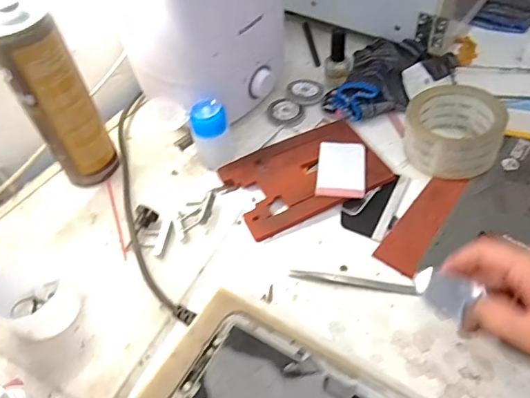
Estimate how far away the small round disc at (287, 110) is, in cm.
58.4
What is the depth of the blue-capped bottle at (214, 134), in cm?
51.3
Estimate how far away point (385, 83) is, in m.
0.56
